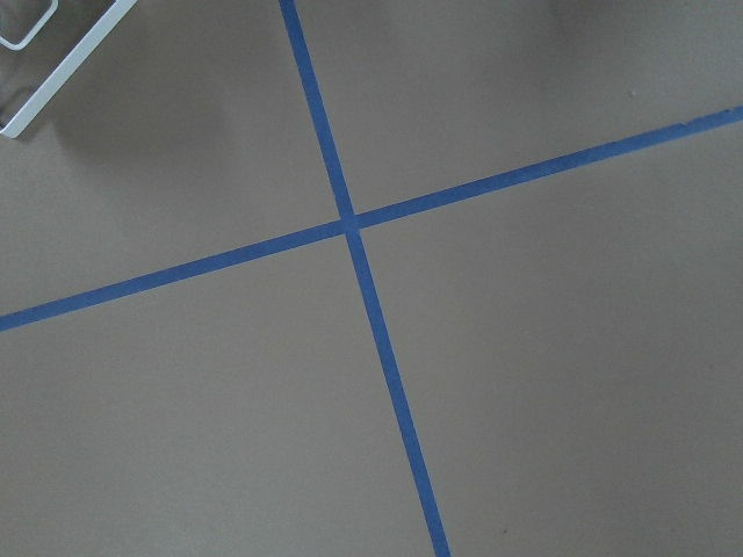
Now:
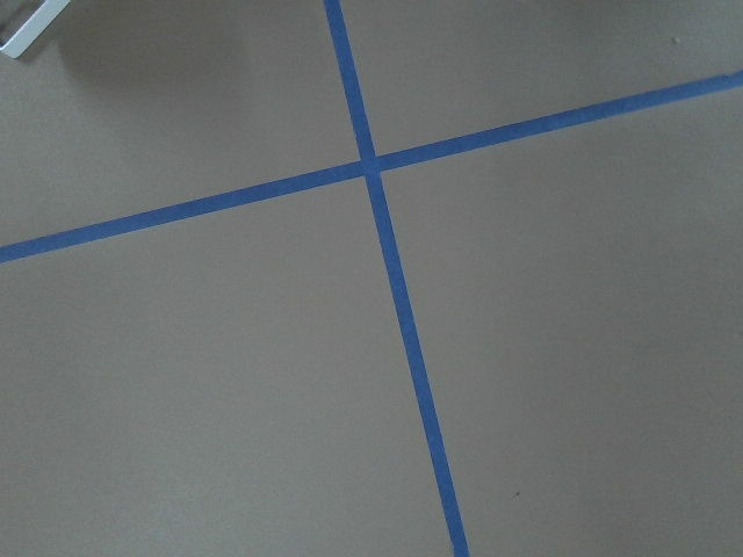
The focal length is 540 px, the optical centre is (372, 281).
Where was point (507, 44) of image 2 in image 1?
[473, 105]
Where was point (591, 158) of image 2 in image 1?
[558, 207]
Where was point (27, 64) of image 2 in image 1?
[25, 143]
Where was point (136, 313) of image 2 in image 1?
[133, 373]
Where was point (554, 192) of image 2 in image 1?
[525, 240]
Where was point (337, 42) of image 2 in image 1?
[313, 110]
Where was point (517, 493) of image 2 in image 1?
[505, 533]
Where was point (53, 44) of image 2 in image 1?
[50, 123]
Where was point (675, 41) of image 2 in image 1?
[630, 94]
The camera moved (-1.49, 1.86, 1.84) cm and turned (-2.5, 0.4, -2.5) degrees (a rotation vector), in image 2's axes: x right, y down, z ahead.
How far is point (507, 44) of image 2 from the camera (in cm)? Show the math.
Same point in image 1: (473, 105)
Lens distortion: small
Without the rotation = (473, 105) rotated by (2.5, -0.4, 2.5) degrees = (479, 83)
Disparity in y = 83 - 44 = 39 px
Pixels from centre = 83 - 281 = -198 px
Depth = (focal length · move down - pixels from centre · move ahead) / disparity = (540 · 1.86 - (-198) · 1.84) / 39 = (1004.4 - (-364.32)) / 39 = 1368.72 / 39 = 35.1 cm
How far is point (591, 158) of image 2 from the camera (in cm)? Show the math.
Same point in image 1: (558, 207)
Lens distortion: small
Without the rotation = (558, 207) rotated by (2.5, -0.4, 2.5) degrees = (559, 191)
Disparity in y = 191 - 158 = 33 px
Pixels from centre = 191 - 281 = -90 px
Depth = (focal length · move down - pixels from centre · move ahead) / disparity = (540 · 1.86 - (-90) · 1.84) / 33 = (1004.4 - (-165.6)) / 33 = 1170 / 33 = 35.5 cm
